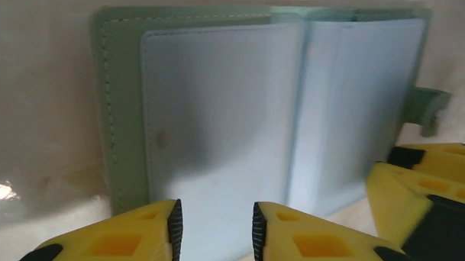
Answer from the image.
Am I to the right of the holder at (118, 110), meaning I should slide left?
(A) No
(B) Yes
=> B
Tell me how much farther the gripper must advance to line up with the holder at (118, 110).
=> 0.3 inches
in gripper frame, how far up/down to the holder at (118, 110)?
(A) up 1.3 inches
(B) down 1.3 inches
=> A
